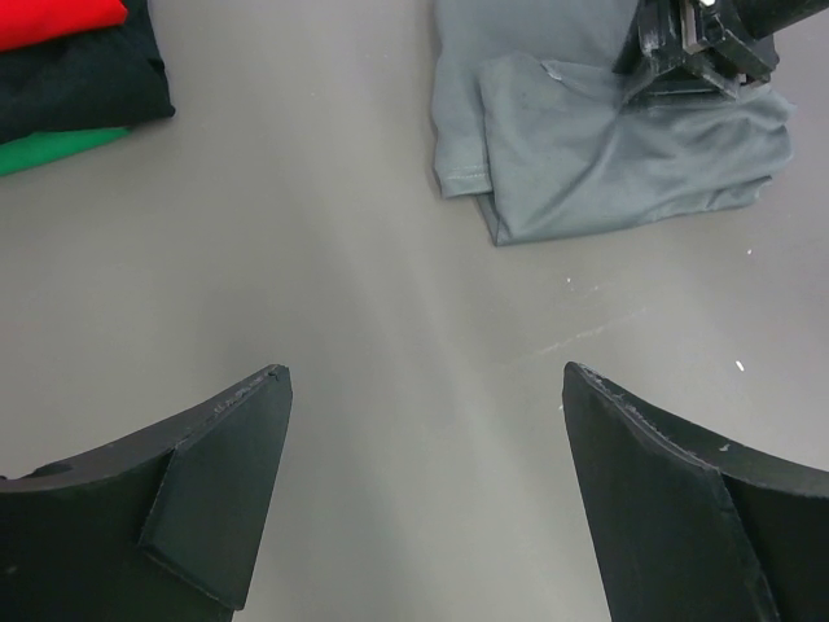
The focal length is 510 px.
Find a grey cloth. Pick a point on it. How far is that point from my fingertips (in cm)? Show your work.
Where the fingertips would meet: at (424, 377), depth ~ 14.9 cm
Grey cloth: at (536, 135), depth ~ 39.1 cm
Forward = object depth - fingertip depth = 39.1 - 14.9 = 24.2 cm
Right of the fingertips ~ 8.9 cm
Down from the fingertips ~ -15.6 cm
Straight-line distance = sqrt(forward**2 + right**2 + down**2) = sqrt(24.2**2 + 8.9**2 + (-15.6)**2) = 30.1 cm
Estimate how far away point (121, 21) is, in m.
0.308
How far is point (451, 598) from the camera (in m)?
0.332
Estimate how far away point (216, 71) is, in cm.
38.0
